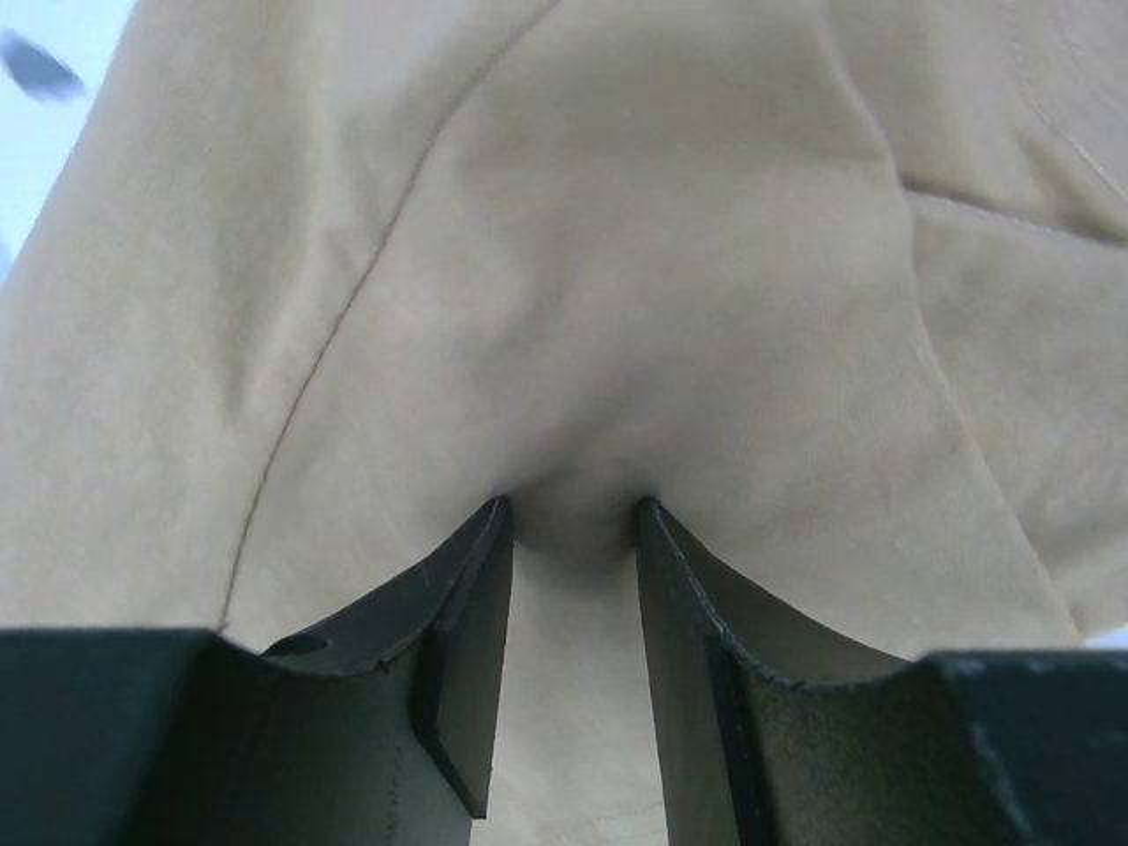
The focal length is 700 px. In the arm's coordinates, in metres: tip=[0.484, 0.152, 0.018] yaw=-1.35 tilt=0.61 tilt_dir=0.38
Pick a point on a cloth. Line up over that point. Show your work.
Cloth: pixel (374, 265)
Going straight down, the gripper lands at: (575, 505)
Gap right in the image ~ -0.043 m
Gap up in the image ~ 0.052 m
Image right, in the arm's axes = (cos(yaw), sin(yaw)) = (cos(-1.35), sin(-1.35)) = (0.219, -0.976)
Image up, in the arm's axes = (-sin(yaw), cos(yaw)) = (0.976, 0.219)
Move = gap right * image right + gap up * image up = -0.043 * (0.219, -0.976) + 0.052 * (0.976, 0.219) = (0.041, 0.053) m
Goal = tip + move = (0.484, 0.152) + (0.041, 0.053) = (0.525, 0.205) m
Length of the move = sqrt(0.041**2 + 0.053**2) = 0.067 m
Lined up to begin with (within 0.02 m)? 0.067 >= 0.02, so no
